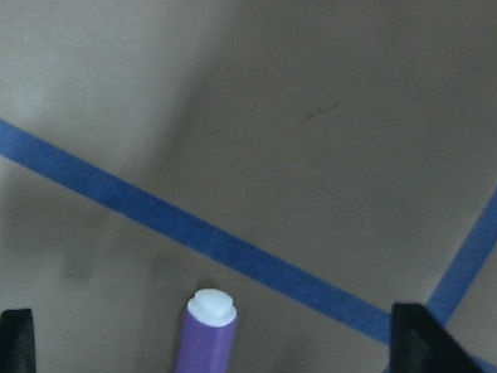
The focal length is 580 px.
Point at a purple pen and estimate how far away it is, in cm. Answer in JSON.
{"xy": [212, 318], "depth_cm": 17.6}
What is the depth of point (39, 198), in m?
0.180
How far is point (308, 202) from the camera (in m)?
0.184
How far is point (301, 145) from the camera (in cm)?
18.1
